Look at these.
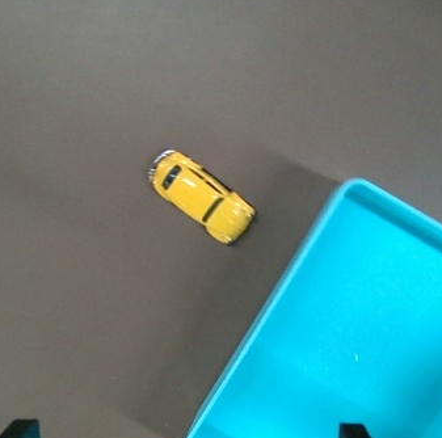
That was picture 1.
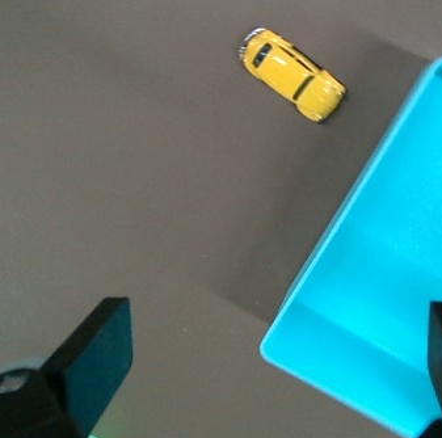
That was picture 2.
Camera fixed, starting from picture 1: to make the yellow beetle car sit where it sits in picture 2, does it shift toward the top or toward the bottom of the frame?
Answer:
toward the top
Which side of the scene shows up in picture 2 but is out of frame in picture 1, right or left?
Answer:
left
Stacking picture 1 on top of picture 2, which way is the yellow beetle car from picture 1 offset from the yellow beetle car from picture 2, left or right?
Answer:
left
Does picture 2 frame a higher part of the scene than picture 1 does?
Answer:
no
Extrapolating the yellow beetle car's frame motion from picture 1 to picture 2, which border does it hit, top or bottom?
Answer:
top
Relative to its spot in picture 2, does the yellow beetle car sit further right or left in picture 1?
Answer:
left
